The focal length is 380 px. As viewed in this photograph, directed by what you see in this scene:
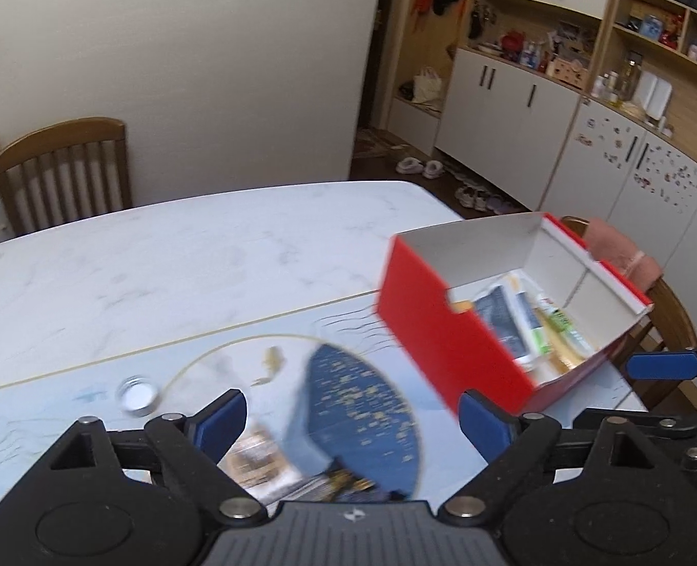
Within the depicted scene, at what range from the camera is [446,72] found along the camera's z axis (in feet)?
8.47

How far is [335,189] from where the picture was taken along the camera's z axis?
2.241ft

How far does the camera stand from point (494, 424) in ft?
0.35

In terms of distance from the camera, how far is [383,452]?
31.9cm

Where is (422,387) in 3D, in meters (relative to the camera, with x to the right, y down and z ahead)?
(0.076, 0.108, 0.382)

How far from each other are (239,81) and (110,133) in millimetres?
447

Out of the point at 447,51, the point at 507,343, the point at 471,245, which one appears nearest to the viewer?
the point at 507,343

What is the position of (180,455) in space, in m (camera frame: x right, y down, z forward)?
(-0.038, 0.038, 0.073)

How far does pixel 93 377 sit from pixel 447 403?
0.37m

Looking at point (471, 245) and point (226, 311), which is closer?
point (226, 311)

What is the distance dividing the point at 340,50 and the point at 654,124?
1.72 meters

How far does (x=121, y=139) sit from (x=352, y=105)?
2.790ft

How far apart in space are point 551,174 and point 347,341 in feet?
6.67

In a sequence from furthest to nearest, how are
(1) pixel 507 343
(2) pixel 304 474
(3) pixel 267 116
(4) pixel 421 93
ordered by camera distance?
(4) pixel 421 93 → (3) pixel 267 116 → (1) pixel 507 343 → (2) pixel 304 474

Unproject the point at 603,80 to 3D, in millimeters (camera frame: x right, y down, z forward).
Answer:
(1366, -1118, 1516)

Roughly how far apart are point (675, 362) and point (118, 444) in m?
0.27

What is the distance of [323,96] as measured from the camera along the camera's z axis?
1.29 meters

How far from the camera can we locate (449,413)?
360 millimetres

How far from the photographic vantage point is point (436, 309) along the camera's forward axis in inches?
13.80

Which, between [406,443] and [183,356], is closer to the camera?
[406,443]

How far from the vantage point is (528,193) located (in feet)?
6.94

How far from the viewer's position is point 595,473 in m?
0.06
